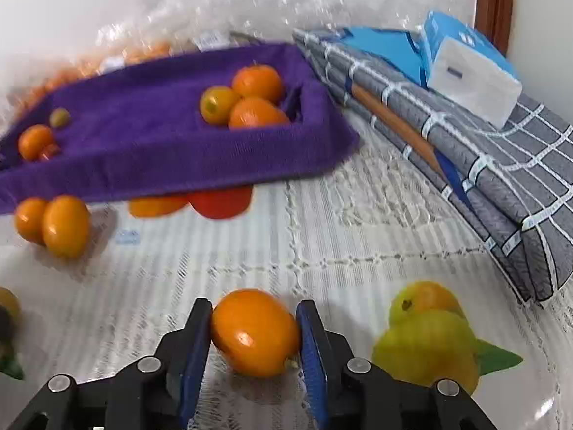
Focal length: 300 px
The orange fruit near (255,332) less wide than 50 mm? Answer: yes
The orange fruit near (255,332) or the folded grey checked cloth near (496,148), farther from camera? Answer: the folded grey checked cloth
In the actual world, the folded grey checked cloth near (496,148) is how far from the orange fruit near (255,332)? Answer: 0.217 m
